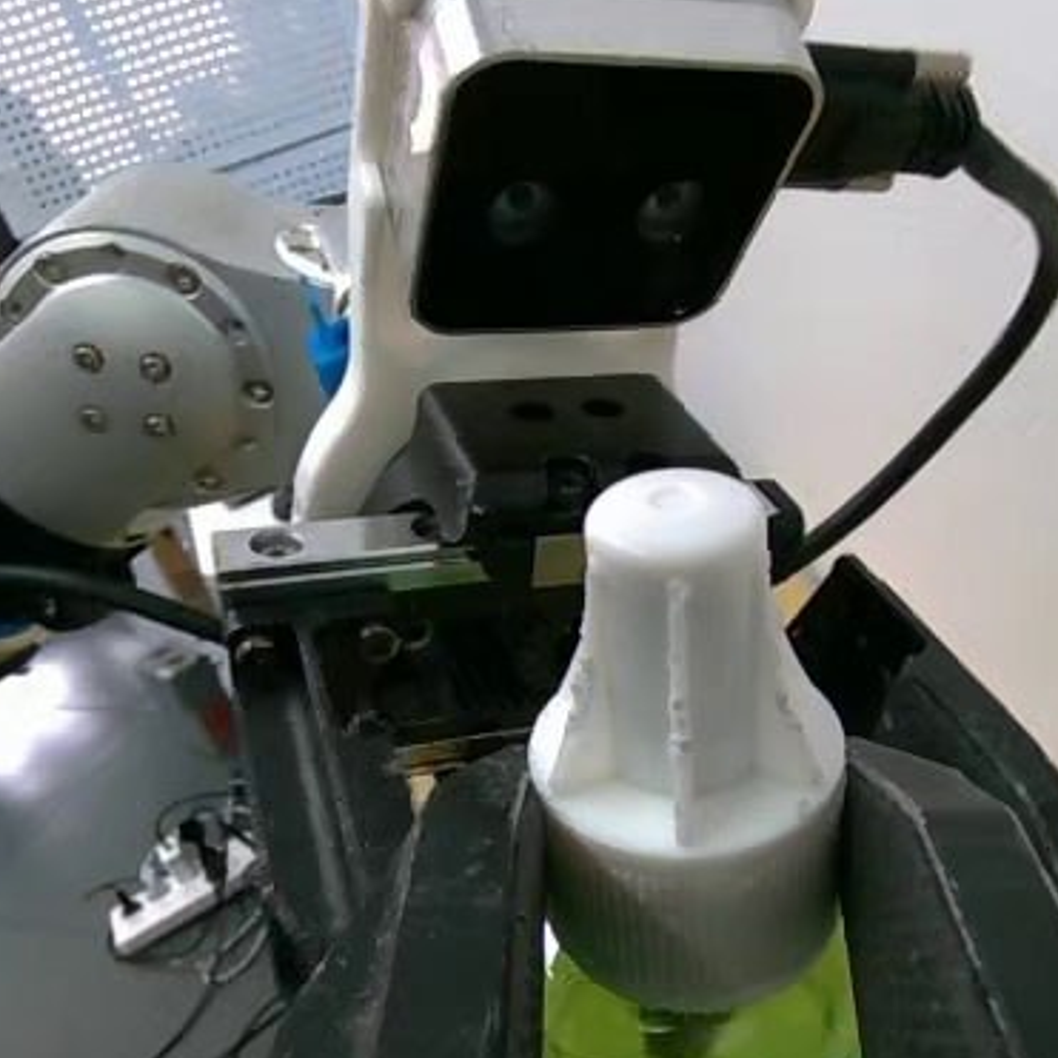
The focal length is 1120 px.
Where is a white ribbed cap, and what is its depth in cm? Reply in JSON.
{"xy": [685, 748], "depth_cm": 8.3}
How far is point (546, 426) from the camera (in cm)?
14.8
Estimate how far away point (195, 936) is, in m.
1.276
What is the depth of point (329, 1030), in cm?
6.5
